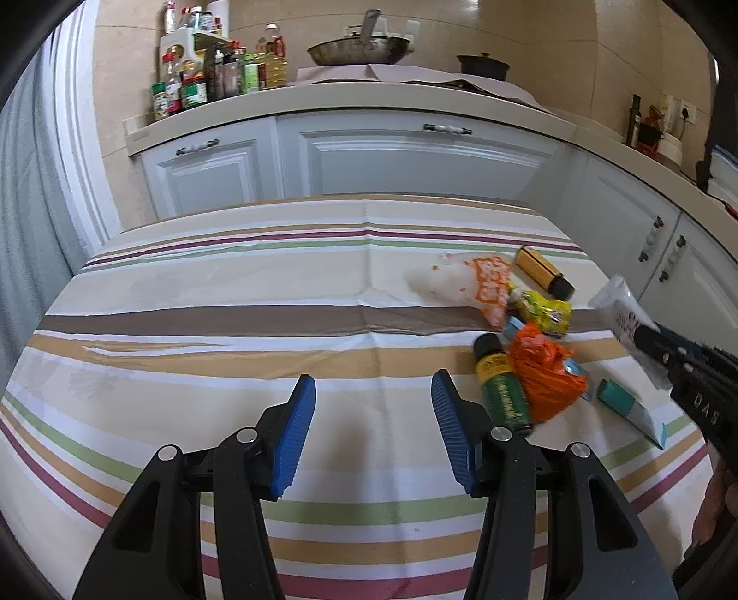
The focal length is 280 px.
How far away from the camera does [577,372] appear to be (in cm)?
16.1

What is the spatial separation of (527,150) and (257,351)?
78.8 centimetres

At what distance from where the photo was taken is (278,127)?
51.8cm

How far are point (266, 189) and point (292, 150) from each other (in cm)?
11.8

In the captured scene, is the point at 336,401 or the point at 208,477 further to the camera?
the point at 336,401

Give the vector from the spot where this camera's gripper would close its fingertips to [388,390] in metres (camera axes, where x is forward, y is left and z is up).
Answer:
(0.032, -0.009, -0.013)

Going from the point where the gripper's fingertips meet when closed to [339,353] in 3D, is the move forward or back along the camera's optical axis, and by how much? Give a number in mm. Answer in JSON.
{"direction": "forward", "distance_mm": 52}

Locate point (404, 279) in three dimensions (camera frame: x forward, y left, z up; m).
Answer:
(0.242, -0.027, 0.027)

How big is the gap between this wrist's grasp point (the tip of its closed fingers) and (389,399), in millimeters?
34

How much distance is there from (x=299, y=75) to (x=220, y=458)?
2.781ft

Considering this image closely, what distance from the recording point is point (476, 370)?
165 millimetres

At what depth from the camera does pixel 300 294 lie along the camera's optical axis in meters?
0.223

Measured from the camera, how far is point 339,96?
477 mm

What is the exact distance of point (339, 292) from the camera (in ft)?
0.744

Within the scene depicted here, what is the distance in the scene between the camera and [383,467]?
0.128 metres

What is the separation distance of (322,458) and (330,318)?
10.2 centimetres

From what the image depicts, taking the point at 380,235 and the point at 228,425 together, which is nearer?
the point at 228,425

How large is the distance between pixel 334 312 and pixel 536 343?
14.0 centimetres

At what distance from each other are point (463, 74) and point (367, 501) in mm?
1030

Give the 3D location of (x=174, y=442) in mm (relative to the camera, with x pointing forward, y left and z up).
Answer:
(124, 119, -79)

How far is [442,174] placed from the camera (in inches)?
25.33

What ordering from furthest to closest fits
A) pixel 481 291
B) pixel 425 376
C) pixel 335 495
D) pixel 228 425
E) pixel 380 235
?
pixel 380 235 > pixel 481 291 > pixel 425 376 > pixel 228 425 > pixel 335 495

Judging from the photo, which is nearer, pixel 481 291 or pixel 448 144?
pixel 481 291

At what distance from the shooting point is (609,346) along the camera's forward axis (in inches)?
7.25

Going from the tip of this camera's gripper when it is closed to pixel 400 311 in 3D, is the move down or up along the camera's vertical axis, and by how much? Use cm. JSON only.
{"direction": "up", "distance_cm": 3.3}

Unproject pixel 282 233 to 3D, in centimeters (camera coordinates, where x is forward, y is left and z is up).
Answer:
(30.1, 10.3, 8.7)

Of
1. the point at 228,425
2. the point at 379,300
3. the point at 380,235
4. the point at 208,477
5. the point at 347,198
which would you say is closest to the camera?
the point at 208,477
